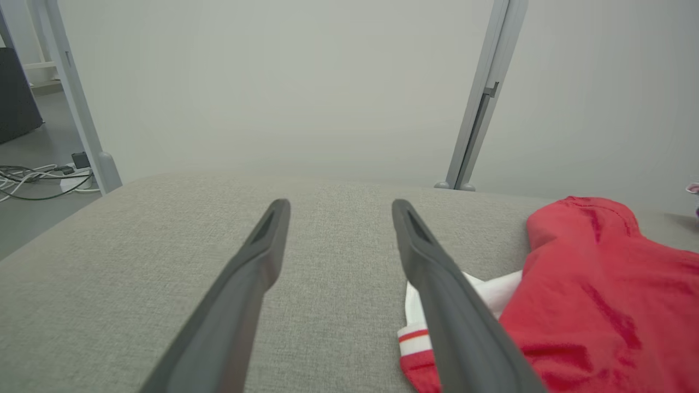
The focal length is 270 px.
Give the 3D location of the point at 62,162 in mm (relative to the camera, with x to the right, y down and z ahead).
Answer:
(-1265, -116, 1119)

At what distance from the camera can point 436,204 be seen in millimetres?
365

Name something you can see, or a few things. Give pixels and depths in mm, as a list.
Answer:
- garment (595, 295): 174 mm

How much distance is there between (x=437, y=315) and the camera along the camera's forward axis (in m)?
0.07

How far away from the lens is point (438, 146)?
666mm

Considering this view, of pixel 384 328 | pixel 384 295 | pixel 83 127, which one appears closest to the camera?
pixel 384 328

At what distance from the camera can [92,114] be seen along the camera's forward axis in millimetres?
680

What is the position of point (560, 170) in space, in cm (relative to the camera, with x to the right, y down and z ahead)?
(54.3, -4.9, 67.7)

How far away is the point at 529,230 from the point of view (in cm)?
28.4

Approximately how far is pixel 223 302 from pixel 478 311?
0.06m

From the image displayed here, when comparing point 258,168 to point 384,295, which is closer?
point 384,295

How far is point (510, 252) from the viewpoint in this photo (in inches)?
10.95

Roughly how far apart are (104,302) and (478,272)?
318 mm

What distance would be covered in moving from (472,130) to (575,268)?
0.53 m

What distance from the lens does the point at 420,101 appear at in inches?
24.33

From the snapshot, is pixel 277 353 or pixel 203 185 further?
pixel 203 185

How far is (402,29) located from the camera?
21.64 inches

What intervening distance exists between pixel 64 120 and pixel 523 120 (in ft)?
7.96
